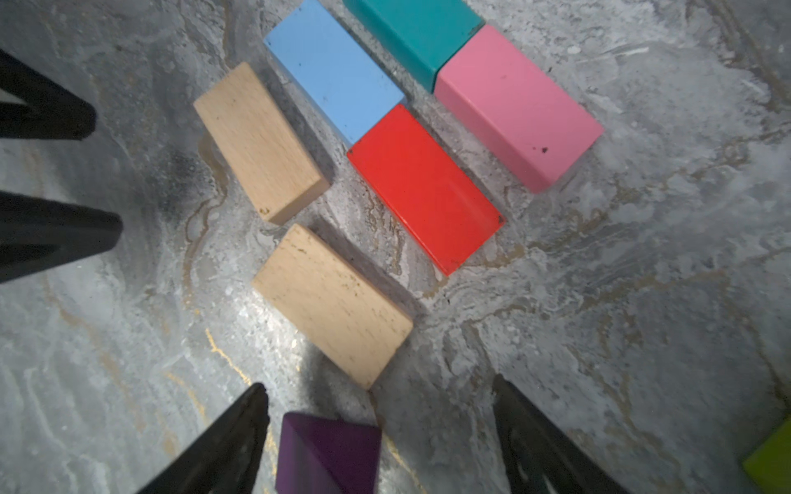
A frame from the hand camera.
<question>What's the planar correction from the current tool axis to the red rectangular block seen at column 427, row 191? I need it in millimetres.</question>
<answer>right by 16 mm; up by 57 mm</answer>
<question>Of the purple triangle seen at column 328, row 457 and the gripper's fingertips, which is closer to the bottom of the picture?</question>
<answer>the purple triangle seen at column 328, row 457</answer>
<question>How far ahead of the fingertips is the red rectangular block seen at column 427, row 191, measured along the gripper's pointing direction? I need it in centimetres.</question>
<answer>approximately 4.1 cm</answer>
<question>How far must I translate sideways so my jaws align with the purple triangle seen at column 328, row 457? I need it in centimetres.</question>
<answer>left by 1.9 cm</answer>
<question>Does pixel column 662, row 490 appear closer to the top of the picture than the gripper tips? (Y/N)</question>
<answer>N</answer>
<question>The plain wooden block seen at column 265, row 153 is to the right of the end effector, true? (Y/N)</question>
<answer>N</answer>
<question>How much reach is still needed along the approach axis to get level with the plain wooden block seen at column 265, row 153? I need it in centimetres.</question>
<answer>approximately 5.1 cm</answer>
